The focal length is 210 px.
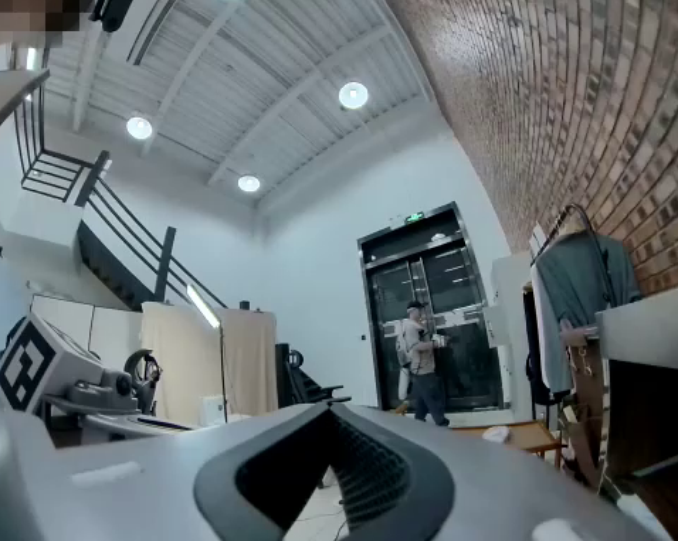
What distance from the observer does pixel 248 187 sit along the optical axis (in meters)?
4.745

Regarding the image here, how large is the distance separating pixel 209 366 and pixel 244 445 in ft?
9.927

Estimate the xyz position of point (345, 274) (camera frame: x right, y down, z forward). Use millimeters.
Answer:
(124, 66, 4184)

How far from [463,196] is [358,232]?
200.5cm

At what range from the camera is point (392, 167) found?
413.7cm

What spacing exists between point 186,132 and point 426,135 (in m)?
5.095

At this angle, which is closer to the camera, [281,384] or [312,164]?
[281,384]

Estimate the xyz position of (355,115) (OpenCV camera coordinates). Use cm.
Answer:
(36.5, -343.4, 430.0)

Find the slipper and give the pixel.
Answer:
(495,435)

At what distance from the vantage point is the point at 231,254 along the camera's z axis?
16.175ft

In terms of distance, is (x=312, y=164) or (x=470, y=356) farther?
(x=312, y=164)

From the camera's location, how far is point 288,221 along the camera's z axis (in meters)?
5.454

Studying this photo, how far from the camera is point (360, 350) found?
3.649 m

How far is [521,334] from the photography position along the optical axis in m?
1.659

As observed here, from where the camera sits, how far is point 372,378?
339.4 centimetres

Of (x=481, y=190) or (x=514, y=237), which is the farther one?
(x=481, y=190)

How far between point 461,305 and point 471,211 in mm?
1510

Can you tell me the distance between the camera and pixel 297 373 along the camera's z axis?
166.0 cm
